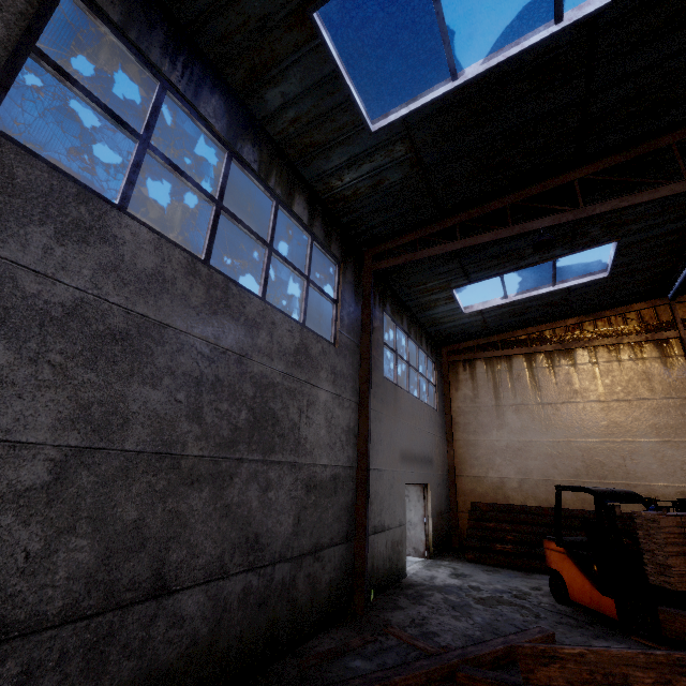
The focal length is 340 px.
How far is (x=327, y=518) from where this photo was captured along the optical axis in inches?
237

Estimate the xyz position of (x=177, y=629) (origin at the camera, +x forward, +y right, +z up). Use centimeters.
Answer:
(347, -168, -290)

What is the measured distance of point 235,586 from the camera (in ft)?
13.6

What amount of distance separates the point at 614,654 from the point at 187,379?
4530 mm

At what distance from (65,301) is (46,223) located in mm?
682

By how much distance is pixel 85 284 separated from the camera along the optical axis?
10.3ft

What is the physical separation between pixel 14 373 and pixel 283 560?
4.04 meters

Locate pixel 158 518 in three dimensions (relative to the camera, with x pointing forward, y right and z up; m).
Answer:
(3.45, -1.86, -1.76)

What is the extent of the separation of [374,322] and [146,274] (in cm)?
614

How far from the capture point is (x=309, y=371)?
6.12 m

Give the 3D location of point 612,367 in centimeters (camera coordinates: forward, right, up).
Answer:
(1232, 968, -87)

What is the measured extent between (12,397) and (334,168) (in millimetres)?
6107

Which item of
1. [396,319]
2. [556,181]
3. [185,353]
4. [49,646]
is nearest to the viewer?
[49,646]

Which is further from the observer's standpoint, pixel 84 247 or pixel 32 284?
pixel 84 247

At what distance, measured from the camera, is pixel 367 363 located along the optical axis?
25.9ft

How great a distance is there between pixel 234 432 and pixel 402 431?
250 inches

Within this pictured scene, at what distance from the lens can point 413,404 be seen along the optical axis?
1095cm

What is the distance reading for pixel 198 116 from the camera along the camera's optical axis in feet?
15.5

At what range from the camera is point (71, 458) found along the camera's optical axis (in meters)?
2.88

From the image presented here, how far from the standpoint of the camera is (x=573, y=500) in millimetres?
11633

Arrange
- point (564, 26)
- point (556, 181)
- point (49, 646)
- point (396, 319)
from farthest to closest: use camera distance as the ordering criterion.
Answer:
point (396, 319) > point (556, 181) > point (564, 26) > point (49, 646)

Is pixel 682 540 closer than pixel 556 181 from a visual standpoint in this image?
Yes

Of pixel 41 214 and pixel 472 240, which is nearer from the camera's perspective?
pixel 41 214
